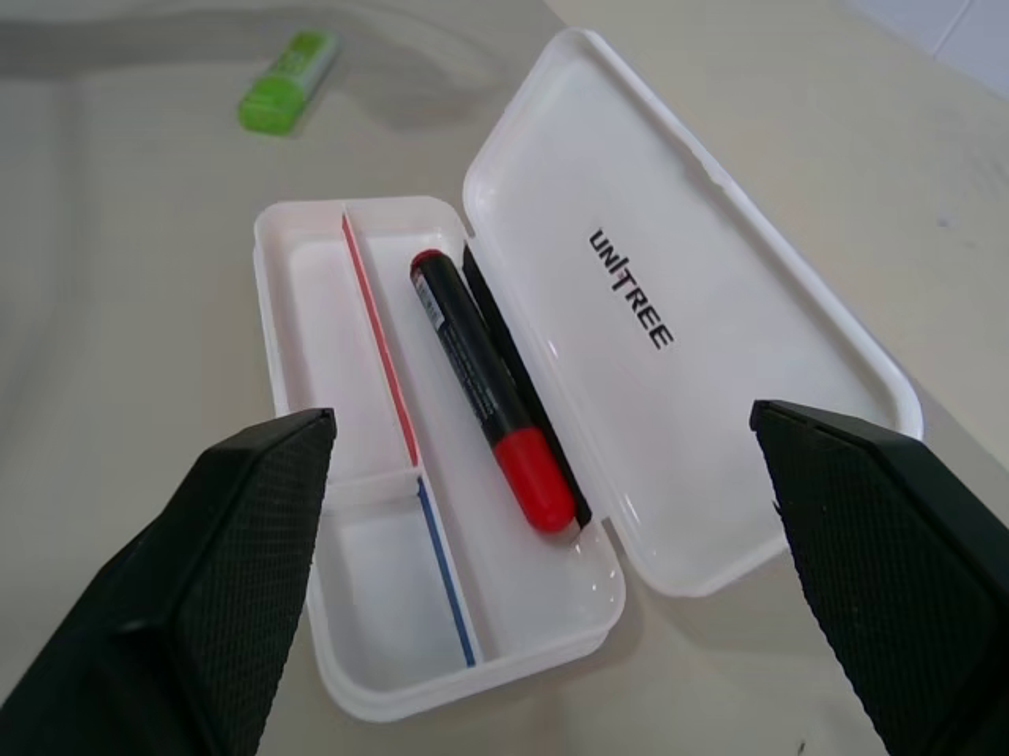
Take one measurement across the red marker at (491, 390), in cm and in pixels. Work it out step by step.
True span ≈ 1.6 cm
Endpoints: (469, 402), (512, 381)
Span in pixels = √((512 − 469)² + (402 − 381)²) = 48 px
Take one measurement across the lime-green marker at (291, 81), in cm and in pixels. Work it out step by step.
True span ≈ 2.5 cm
Endpoints: (270, 69), (310, 93)
Span in pixels = √((310 − 270)² + (93 − 69)²) = 47 px
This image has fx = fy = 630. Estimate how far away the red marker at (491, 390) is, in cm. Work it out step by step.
Distance from the camera = focal length × true span ÷ span in pixels = 630 × 1.6 ÷ 48 = 21.0 cm
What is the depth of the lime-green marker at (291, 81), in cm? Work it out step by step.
Distance from the camera = focal length × true span ÷ span in pixels = 630 × 2.5 ÷ 47 = 33.5 cm
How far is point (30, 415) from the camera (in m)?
0.20
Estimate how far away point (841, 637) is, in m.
0.08
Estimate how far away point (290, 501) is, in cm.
8.3
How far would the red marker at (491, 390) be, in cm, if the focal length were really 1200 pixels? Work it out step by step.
Distance from the camera = focal length × true span ÷ span in pixels = 1200 × 1.6 ÷ 48 = 40.0 cm
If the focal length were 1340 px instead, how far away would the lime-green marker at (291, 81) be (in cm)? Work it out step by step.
Distance from the camera = focal length × true span ÷ span in pixels = 1340 × 2.5 ÷ 47 = 71.3 cm
